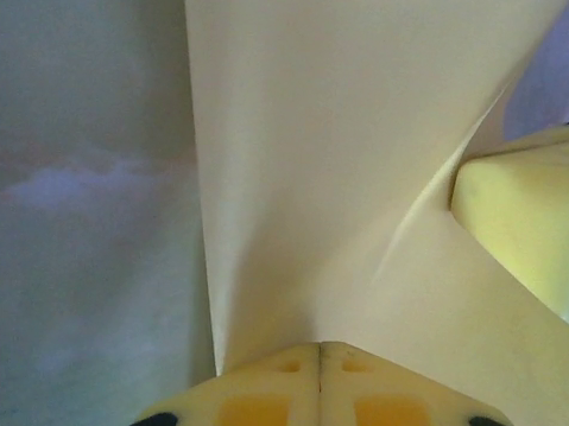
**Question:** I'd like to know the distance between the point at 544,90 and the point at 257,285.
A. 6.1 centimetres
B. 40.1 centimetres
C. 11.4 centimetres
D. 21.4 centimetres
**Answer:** C

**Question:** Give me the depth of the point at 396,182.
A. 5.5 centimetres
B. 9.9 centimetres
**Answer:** B

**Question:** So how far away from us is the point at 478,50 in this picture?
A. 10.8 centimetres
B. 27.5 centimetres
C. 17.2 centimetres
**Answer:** A

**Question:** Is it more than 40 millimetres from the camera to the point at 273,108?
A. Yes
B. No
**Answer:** A

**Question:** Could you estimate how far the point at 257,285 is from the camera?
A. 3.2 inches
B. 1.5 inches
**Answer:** A

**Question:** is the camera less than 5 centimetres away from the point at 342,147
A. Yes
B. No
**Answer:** B

